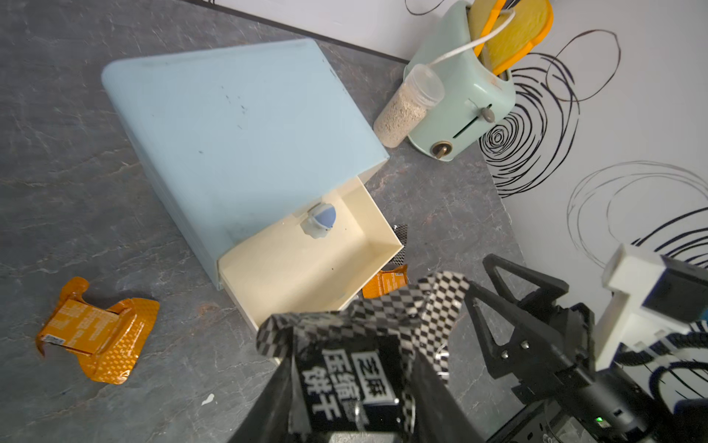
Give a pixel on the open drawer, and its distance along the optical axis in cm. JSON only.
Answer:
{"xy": [305, 268], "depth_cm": 27.4}

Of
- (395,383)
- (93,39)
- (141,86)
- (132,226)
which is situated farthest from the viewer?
(93,39)

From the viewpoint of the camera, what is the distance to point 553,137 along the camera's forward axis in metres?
0.548

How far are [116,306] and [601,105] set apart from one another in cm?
79.9

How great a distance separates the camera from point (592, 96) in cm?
49.0

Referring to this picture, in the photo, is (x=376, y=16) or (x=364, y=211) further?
(x=376, y=16)

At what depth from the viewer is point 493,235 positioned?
1.781 ft

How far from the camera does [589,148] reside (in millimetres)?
499

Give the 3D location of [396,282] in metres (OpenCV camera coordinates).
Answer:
(0.068, 0.082, 0.370)

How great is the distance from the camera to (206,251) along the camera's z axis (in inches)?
6.27

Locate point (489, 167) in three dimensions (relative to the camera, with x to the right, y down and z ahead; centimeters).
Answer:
(37.8, -14.5, 67.8)

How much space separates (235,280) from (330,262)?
0.336ft

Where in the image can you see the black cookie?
(356, 368)

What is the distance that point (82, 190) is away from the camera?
0.256m

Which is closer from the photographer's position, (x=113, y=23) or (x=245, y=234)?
(x=245, y=234)

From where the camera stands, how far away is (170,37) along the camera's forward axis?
1.153 feet

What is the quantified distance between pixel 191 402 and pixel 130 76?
0.266 meters

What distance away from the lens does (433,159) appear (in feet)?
1.743

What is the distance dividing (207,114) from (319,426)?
0.588ft
